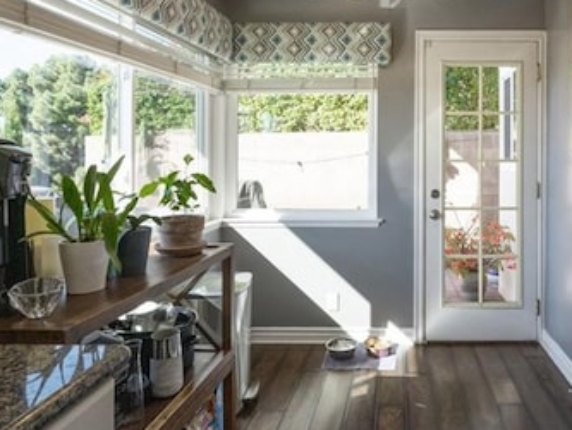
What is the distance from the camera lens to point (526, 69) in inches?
107

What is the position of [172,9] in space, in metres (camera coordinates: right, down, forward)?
(-0.50, -0.96, 2.32)

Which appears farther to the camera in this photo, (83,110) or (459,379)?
(459,379)

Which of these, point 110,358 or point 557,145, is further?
point 557,145

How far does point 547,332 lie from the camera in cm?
275

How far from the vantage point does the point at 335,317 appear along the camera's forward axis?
10.4ft

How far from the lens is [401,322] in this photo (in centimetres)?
306

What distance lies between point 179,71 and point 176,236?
122 centimetres

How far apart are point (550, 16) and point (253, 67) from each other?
6.26 ft

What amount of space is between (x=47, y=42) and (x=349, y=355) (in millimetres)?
2141

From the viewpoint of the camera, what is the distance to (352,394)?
2.49m

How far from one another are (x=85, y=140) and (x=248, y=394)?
139 centimetres

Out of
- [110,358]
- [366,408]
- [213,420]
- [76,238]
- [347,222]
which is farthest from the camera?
[347,222]

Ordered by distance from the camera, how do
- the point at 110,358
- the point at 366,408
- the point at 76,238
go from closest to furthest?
the point at 110,358 → the point at 76,238 → the point at 366,408

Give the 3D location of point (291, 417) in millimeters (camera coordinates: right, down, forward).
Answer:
(50, 943, 2351)

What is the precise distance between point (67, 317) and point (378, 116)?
2.26 m

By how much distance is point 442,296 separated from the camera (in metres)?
2.98

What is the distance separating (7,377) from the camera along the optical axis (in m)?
0.92

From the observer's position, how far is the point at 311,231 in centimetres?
315

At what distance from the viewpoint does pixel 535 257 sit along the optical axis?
111 inches

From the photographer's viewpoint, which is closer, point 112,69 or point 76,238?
point 76,238

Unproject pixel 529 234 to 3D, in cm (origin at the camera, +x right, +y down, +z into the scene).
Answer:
(157, 13, 282)

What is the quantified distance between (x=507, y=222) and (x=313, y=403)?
1.60 meters
